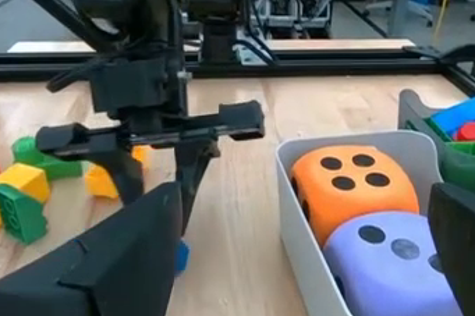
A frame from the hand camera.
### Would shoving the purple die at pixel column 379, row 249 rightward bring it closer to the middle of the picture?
No

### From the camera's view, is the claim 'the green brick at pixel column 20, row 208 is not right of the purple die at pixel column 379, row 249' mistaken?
No

